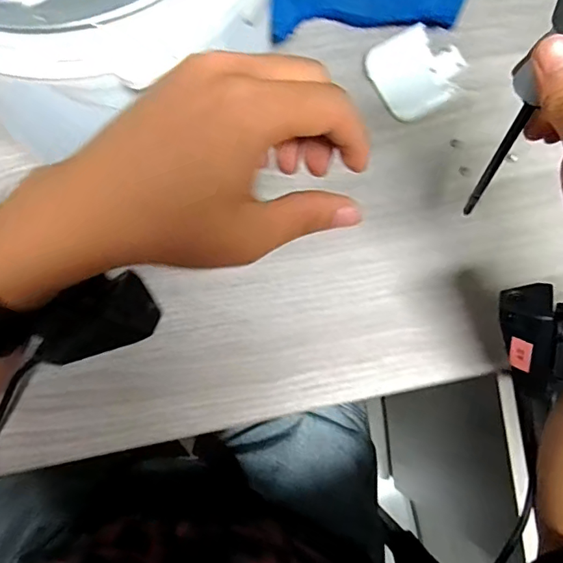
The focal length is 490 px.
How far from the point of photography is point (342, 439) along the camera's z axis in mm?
514

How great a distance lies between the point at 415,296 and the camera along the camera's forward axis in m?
0.385

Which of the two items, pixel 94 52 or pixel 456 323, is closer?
pixel 94 52

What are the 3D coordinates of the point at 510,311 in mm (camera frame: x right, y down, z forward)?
(135, 17, 289)

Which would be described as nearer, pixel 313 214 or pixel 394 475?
pixel 313 214

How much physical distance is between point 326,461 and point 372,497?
0.096 m

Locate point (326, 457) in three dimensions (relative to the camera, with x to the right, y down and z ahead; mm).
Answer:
(45, 179, 497)

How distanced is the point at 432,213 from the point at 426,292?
0.217 feet

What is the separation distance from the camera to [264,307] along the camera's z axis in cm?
37.4

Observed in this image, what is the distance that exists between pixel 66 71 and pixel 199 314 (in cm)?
19.3

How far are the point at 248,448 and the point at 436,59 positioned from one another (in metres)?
0.421

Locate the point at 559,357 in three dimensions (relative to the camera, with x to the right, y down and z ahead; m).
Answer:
(0.159, 0.044, 0.280)

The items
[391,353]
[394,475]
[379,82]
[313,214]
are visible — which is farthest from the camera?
[394,475]

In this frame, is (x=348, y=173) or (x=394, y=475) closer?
(x=348, y=173)

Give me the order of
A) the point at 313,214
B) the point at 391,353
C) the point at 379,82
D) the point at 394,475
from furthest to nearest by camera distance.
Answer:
the point at 394,475 > the point at 379,82 > the point at 391,353 > the point at 313,214

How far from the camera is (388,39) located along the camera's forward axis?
41.8 cm

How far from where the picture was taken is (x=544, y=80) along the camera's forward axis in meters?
0.213

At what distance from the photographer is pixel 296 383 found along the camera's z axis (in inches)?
14.42

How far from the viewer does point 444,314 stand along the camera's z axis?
383 mm

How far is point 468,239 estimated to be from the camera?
393 millimetres

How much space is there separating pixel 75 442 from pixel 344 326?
21.4 centimetres

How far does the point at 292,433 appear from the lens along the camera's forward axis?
51.4 centimetres

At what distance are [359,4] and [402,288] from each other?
0.239 metres
